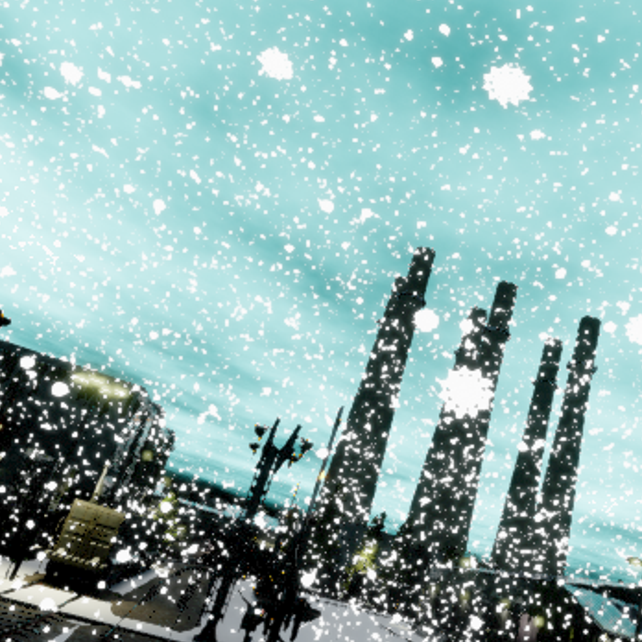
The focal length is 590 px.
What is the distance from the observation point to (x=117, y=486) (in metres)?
66.7

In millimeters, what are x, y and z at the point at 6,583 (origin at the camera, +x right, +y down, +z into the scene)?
(-13347, 11636, 26393)

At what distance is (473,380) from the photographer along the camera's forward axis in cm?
195

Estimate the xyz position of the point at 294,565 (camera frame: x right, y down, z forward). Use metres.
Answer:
(-0.40, 4.20, 9.70)

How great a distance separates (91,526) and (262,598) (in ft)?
79.2

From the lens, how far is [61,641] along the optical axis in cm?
1994

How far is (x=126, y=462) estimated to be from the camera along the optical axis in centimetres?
6773

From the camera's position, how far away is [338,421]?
1187 cm

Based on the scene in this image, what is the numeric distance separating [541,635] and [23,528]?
3643cm

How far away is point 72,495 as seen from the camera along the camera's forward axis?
57.1 m

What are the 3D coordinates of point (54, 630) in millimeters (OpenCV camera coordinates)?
(-9206, 11068, 21051)

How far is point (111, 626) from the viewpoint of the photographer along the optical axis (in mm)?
23447

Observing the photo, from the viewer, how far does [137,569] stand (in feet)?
141

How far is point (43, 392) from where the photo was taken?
60.0 metres
